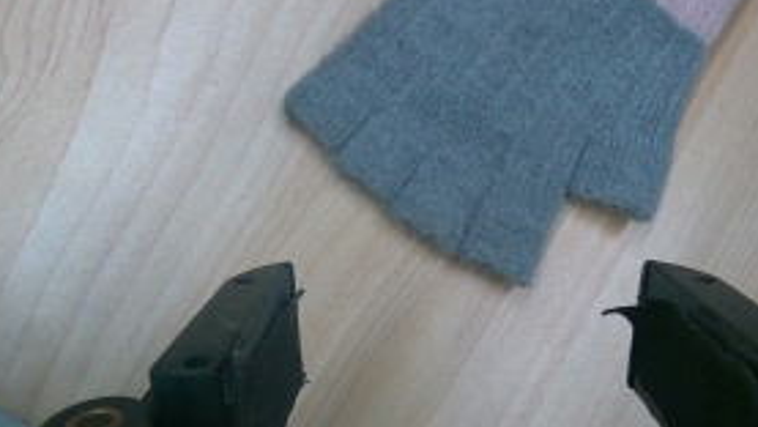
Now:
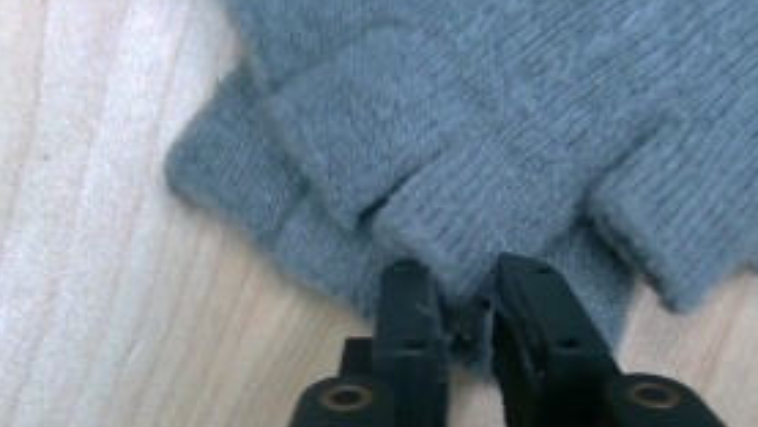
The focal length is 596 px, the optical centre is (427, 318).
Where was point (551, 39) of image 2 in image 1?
[523, 63]
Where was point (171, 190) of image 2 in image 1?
[285, 110]
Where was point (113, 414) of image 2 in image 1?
[224, 237]
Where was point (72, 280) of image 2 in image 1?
[216, 154]
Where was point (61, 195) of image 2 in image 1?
[220, 105]
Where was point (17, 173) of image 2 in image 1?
[198, 88]
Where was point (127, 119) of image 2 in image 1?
[266, 69]
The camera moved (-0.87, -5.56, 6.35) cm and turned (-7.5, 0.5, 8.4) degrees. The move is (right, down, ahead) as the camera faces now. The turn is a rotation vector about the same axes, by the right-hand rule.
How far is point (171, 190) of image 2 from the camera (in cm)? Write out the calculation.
In image 1: (285, 110)
Lens distortion: small
Corrected for the turn = (285, 110) rotated by (7.5, -0.5, -8.4) degrees = (235, 43)
Shift in y = 43 - 190 = -147 px
Pixels from centre = 43 - 318 = -275 px
Depth = (focal length · move down - pixels from centre · move ahead) / shift = (596 · (-5.56) - (-275) · 6.35) / (-147) = (-3313.76 - (-1746.25)) / (-147) = -1567.51 / (-147) = 10.7 cm
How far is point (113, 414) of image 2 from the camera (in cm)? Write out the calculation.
In image 1: (224, 237)
Lens distortion: small
Corrected for the turn = (224, 237) rotated by (7.5, -0.5, -8.4) degrees = (198, 188)
Shift in y = 188 - 414 = -226 px
Pixels from centre = 188 - 318 = -130 px
Depth = (focal length · move down - pixels from centre · move ahead) / shift = (596 · (-5.56) - (-130) · 6.35) / (-226) = (-3313.76 - (-825.5)) / (-226) = -2488.26 / (-226) = 11.0 cm
